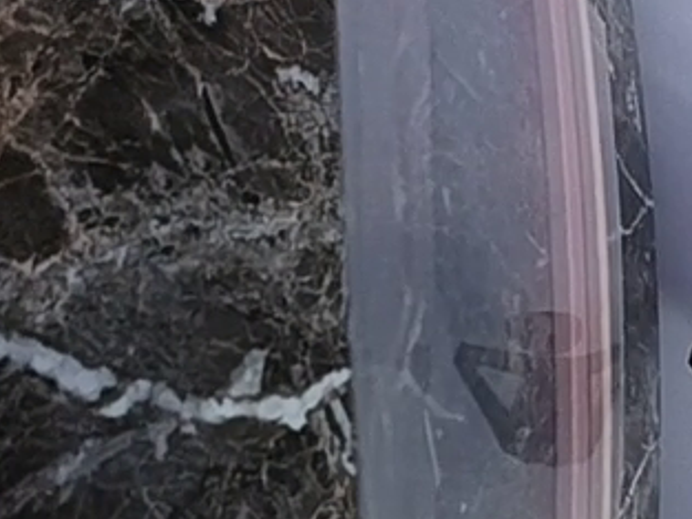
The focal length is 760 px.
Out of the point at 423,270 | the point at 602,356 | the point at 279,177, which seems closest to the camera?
the point at 279,177

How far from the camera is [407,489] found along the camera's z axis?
202mm

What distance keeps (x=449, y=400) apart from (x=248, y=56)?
122 mm

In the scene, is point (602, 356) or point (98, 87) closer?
point (98, 87)

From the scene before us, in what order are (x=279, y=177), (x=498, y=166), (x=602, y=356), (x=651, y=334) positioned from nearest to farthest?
(x=279, y=177)
(x=498, y=166)
(x=602, y=356)
(x=651, y=334)

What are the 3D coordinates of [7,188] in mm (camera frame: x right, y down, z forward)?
(-50, -11, 106)

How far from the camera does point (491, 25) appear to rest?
0.899 feet

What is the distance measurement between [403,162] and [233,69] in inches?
2.82

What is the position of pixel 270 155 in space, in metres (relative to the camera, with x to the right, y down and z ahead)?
(-0.016, -0.022, 0.160)

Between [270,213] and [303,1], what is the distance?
0.177ft

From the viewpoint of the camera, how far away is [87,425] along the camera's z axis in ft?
0.376

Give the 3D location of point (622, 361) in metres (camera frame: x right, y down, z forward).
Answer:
(0.160, 0.057, 0.416)

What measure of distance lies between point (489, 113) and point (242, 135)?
139mm

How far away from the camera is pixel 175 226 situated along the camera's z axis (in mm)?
135

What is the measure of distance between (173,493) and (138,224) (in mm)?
48

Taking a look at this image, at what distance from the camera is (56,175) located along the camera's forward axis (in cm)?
11.4

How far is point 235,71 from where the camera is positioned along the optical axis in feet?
0.496

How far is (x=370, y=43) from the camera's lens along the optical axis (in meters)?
0.198

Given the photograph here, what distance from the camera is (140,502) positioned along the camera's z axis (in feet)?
0.401

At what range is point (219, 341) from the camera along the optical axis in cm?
14.3

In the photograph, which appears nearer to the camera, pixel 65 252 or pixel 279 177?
pixel 65 252

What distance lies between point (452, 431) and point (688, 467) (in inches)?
17.61

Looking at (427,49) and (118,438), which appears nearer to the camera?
(118,438)
